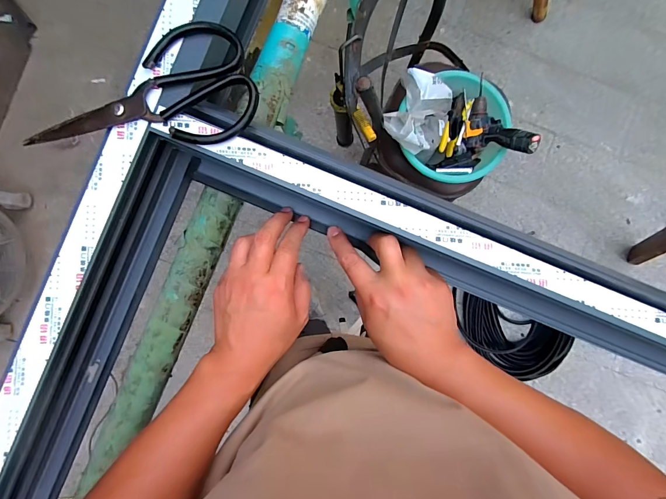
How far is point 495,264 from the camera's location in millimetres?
323

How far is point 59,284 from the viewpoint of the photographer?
329mm

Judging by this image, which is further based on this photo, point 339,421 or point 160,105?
point 160,105

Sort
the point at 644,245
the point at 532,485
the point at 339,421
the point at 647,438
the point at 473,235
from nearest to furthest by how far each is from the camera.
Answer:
the point at 532,485, the point at 339,421, the point at 473,235, the point at 644,245, the point at 647,438

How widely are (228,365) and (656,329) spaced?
0.421 meters

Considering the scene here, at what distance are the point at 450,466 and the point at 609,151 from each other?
1.875 metres

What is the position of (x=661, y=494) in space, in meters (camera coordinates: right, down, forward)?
(0.286, 0.213, 0.291)

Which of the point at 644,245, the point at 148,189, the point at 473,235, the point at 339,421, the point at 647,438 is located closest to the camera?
the point at 339,421

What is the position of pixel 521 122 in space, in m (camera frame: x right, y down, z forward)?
(0.889, -0.598, 1.577)

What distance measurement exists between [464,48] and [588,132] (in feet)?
2.284

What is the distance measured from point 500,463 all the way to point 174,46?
1.523 ft

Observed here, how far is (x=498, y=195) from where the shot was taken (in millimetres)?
1493

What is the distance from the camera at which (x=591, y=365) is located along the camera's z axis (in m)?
1.503

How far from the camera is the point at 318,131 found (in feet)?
4.983

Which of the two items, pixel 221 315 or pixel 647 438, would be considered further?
pixel 647 438

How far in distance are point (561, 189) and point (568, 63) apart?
593 millimetres

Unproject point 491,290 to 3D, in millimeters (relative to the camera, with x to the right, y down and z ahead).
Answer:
(188, 48, 396)

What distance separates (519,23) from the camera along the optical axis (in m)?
1.558

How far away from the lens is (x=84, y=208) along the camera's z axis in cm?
32.7

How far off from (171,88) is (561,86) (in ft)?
5.993

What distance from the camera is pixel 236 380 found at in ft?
1.090

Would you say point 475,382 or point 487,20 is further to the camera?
point 487,20

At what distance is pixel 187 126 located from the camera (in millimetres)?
330
